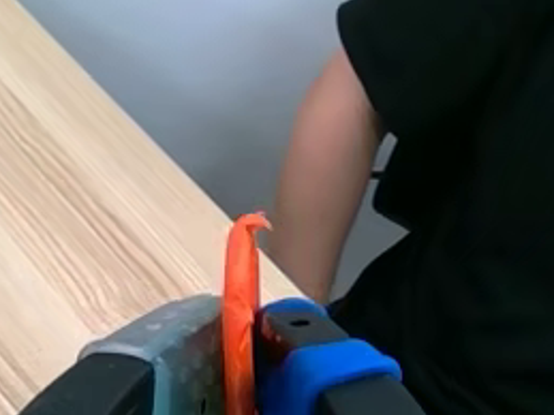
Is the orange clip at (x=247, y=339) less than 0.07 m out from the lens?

no

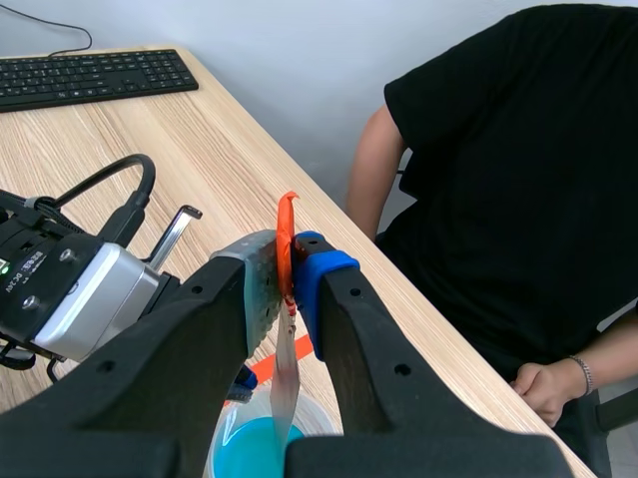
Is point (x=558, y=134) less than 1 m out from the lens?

yes

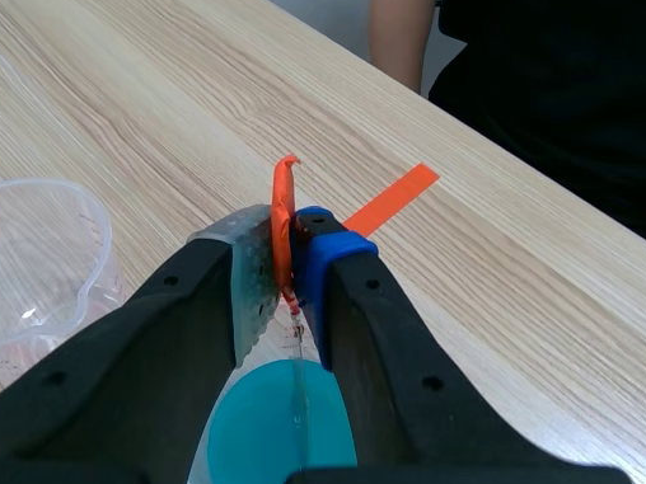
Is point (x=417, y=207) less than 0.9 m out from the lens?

yes

